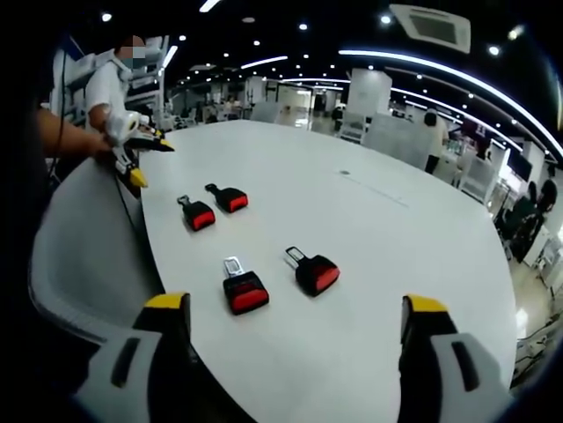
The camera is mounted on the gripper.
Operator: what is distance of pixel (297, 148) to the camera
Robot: around 85.6 cm
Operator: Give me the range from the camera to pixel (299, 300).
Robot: around 22.9 cm
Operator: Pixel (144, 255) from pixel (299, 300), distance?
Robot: around 29.1 cm
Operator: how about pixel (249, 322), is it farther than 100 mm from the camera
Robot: yes
